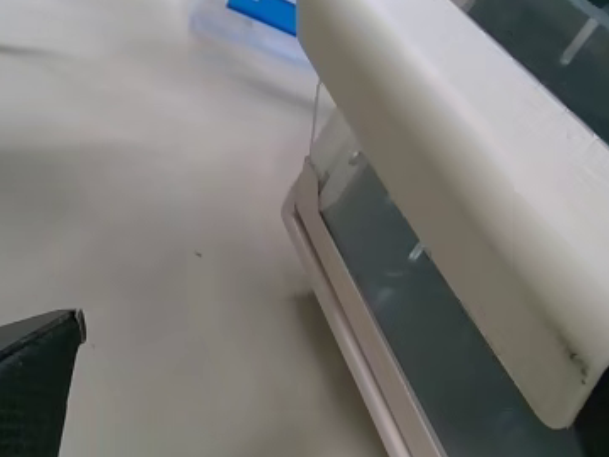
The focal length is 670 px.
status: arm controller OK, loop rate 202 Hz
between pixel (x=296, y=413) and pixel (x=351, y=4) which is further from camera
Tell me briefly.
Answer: Pixel (x=296, y=413) is the more distant one.
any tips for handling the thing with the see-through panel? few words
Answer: Grip gently, don't press the panel.
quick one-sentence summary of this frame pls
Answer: A close-up of a cream-coloured plastic object with a see-through greyish panel on a pale surface, with a dark gripper finger at the lower left and a bit of something blue at the top.
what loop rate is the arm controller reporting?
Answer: It's reporting a loop rate of 202 Hz.
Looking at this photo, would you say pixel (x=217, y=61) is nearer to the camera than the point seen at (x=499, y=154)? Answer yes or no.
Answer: no
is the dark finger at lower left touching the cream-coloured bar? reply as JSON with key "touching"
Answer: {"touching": false}
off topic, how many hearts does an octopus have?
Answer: An octopus has three hearts.
